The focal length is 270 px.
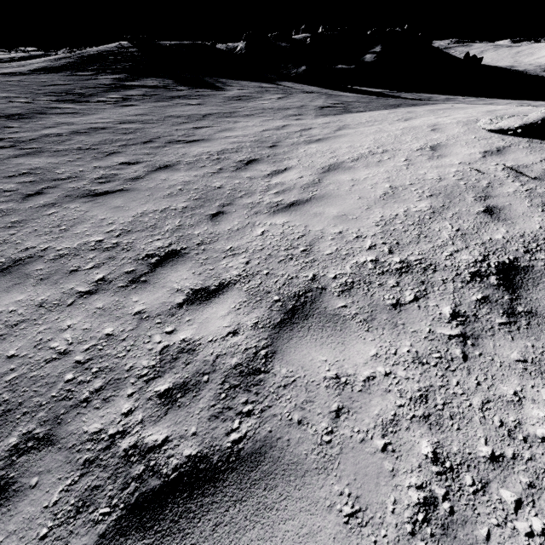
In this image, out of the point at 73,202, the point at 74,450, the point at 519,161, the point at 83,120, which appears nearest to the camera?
the point at 74,450

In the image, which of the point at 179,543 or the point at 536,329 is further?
the point at 536,329

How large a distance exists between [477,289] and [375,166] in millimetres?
3622

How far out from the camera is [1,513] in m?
1.81

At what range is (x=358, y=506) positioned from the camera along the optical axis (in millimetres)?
1618

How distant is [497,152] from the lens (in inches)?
200

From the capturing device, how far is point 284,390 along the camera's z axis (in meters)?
2.24

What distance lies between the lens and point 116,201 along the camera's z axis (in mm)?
5406

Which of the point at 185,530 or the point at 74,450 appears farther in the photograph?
the point at 74,450

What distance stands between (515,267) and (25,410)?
4888 mm

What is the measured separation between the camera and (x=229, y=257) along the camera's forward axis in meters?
3.86

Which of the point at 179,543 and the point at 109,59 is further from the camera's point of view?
the point at 109,59

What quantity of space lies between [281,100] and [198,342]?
15226mm

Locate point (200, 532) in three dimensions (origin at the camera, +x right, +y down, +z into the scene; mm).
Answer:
(-430, 1554, 1628)

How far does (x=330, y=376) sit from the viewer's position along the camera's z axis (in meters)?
2.27

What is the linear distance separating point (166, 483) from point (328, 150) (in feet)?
23.4

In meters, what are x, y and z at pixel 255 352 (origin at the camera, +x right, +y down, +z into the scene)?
(-0.16, 0.75, 2.57)

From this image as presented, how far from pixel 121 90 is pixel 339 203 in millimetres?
17224

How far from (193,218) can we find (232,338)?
9.15 ft

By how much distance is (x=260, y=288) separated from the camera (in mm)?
3264

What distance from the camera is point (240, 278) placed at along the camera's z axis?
11.3ft

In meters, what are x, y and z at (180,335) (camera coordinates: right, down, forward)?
(-0.96, 0.67, 2.86)

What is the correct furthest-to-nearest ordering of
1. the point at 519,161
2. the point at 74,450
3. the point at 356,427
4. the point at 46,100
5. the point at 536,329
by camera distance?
the point at 46,100 → the point at 519,161 → the point at 536,329 → the point at 74,450 → the point at 356,427
